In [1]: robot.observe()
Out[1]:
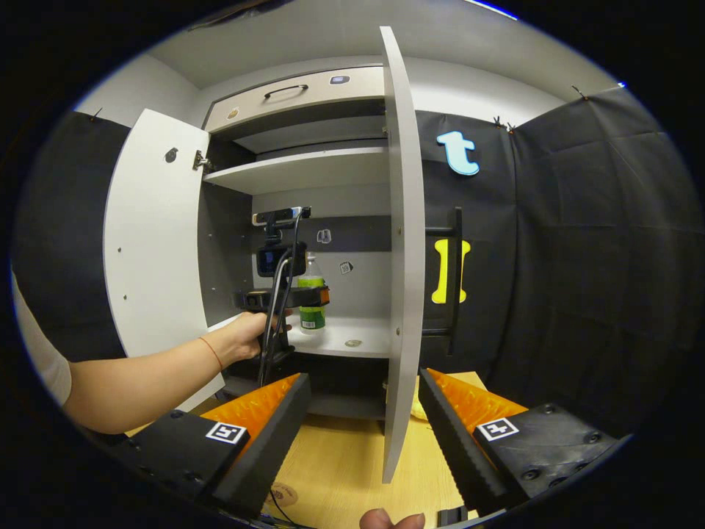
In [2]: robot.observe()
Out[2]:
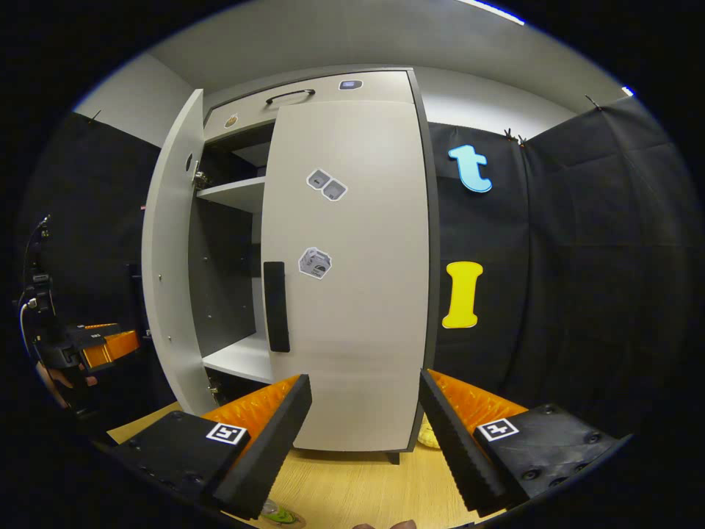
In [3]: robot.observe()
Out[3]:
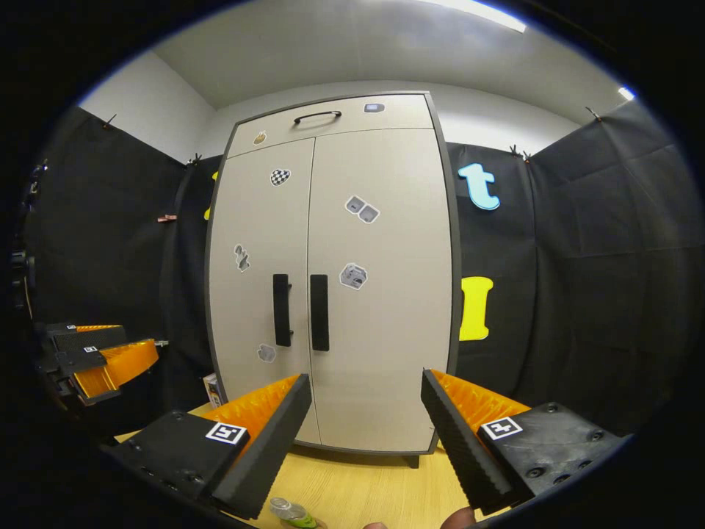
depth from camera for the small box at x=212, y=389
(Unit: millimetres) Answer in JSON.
{"result_mm": 497}

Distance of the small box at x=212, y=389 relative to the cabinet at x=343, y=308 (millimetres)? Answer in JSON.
{"result_mm": 522}

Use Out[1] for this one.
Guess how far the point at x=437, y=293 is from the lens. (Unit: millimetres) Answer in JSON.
{"result_mm": 988}

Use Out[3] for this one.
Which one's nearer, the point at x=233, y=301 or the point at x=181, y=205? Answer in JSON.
{"result": "point at x=233, y=301"}

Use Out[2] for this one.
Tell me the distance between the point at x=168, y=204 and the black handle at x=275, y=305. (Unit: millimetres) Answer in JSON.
{"result_mm": 344}

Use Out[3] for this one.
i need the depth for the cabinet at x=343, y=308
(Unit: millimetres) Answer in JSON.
{"result_mm": 374}

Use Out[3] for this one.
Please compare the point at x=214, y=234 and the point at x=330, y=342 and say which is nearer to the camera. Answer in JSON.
{"result": "point at x=330, y=342"}

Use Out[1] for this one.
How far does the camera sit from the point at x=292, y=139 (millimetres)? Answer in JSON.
{"result_mm": 633}

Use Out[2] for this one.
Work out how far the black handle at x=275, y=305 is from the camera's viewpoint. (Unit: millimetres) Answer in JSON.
{"result_mm": 311}

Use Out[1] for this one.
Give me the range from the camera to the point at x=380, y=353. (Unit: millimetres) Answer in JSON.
{"result_mm": 437}

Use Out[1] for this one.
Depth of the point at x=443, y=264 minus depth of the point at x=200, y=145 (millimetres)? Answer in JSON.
{"result_mm": 531}

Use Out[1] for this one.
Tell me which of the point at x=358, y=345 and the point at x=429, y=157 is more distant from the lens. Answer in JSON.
{"result": "point at x=429, y=157"}

